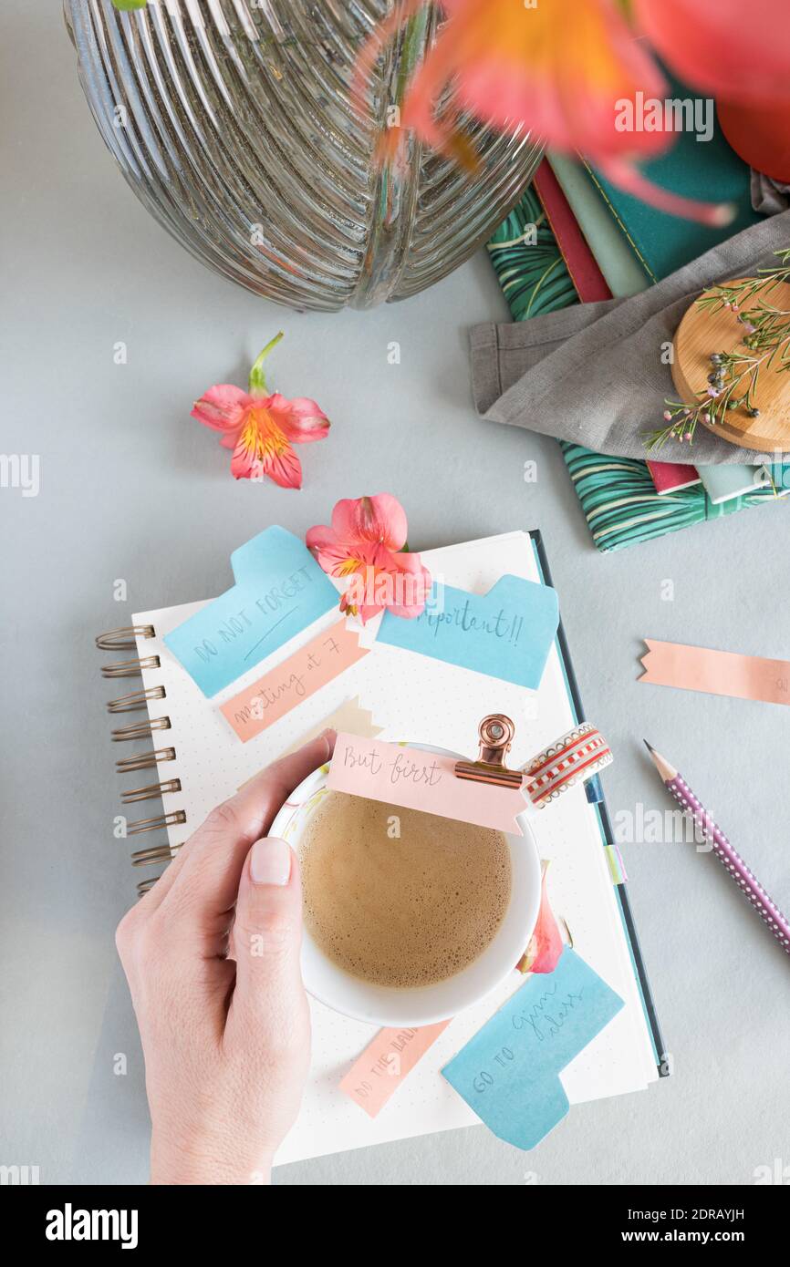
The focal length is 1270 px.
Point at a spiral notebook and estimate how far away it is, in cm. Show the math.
Location: (397, 715)
Endpoints: (204, 603), (610, 1095)
Apparent span = √((610 − 204)² + (1095 − 603)²) = 638 px
Real span ≈ 24.0 cm
Distance = focal length × real span / apparent span = 1270 × 24.0 / 638 = 47.8 cm
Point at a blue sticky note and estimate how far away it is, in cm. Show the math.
Location: (533, 1051)
Endpoints: (484, 1121), (588, 967)
Apparent span = √((588 − 484)² + (1121 − 967)²) = 186 px
Real span ≈ 6.9 cm
Distance = focal length × real span / apparent span = 1270 × 6.9 / 186 = 47.1 cm
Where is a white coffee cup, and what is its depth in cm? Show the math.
Location: (438, 993)
Endpoints: (270, 832), (516, 962)
Apparent span = √((516 − 270)² + (962 − 832)²) = 278 px
Real span ≈ 8.7 cm
Distance = focal length × real span / apparent span = 1270 × 8.7 / 278 = 39.7 cm
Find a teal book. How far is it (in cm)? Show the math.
Location: (689, 181)
Endpoints: (643, 267), (714, 108)
Apparent span = √((714 − 643)² + (267 − 108)²) = 174 px
Real span ≈ 6.5 cm
Distance = focal length × real span / apparent span = 1270 × 6.5 / 174 = 47.4 cm
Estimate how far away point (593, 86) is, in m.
0.26
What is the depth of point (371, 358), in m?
0.50
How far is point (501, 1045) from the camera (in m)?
0.47
